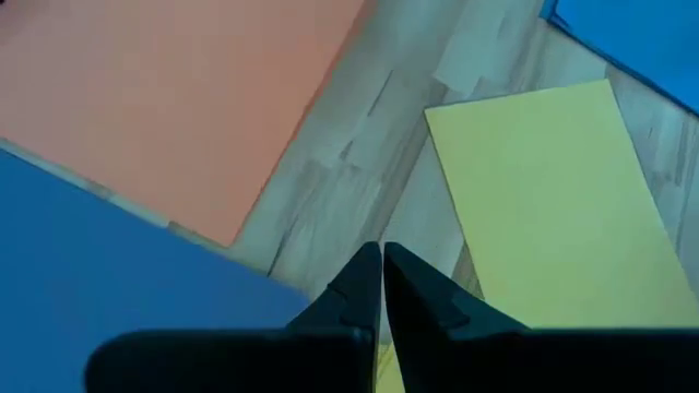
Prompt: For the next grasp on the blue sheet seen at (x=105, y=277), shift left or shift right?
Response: Left!

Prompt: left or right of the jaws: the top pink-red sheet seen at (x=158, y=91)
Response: Left!

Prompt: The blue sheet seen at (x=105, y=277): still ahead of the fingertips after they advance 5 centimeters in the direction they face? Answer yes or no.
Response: Yes.

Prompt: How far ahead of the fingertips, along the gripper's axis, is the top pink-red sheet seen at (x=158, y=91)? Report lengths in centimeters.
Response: It's 19.0 centimeters.

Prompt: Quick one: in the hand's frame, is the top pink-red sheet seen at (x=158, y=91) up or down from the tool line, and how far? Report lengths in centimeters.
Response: Shift 4.2 centimeters up.

